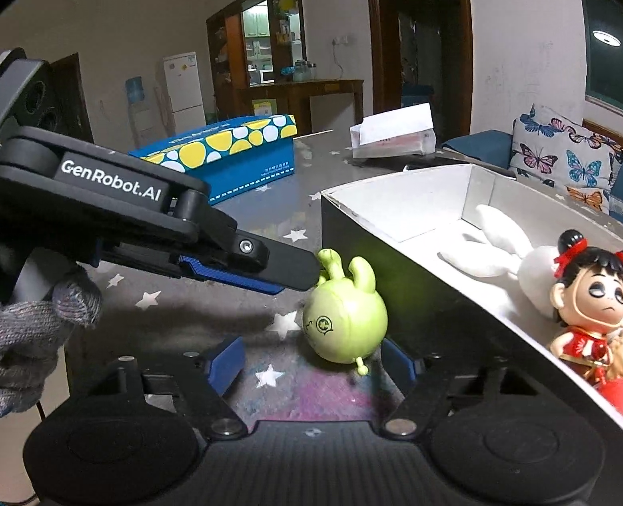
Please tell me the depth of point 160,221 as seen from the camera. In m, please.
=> It's roughly 0.08m from the lens.
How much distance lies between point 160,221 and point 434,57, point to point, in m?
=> About 4.16m.
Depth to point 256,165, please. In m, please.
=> Maybe 0.42m.
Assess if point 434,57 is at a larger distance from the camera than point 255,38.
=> No.
